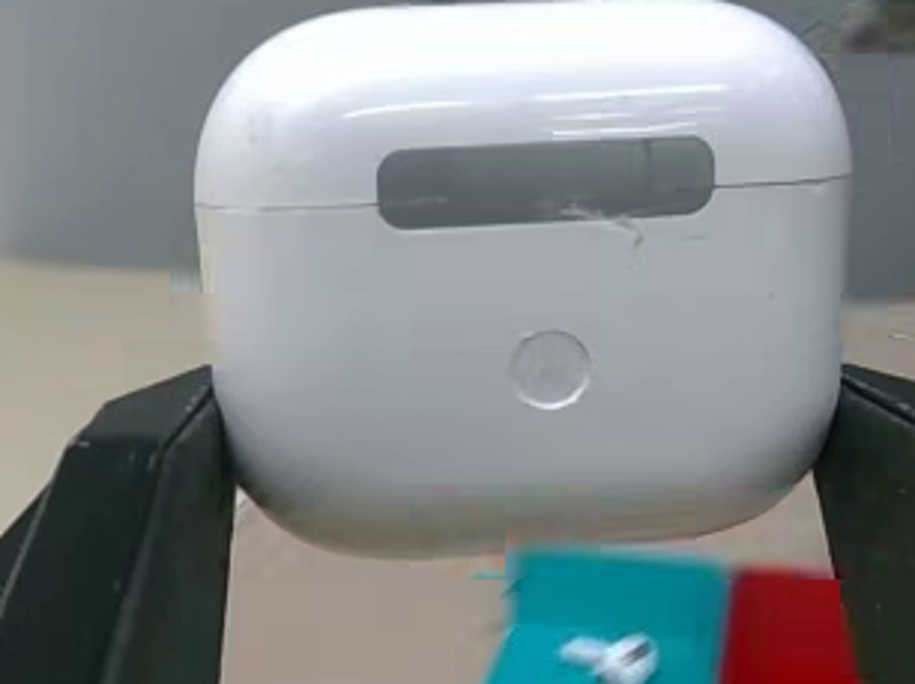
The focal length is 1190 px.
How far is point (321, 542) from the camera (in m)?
0.094
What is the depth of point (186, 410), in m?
0.091
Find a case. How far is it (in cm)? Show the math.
Position in the image: (527, 264)
Opposite edges: (205, 291), (844, 262)
Size in the image = √((844 - 205)² + (291 - 262)²) = 640 px
Actual size ≈ 4.9 cm
Distance from the camera = focal length · actual size / size in the image = 1190 · 4.9 / 640 = 9.1 cm
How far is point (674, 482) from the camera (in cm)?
9.1
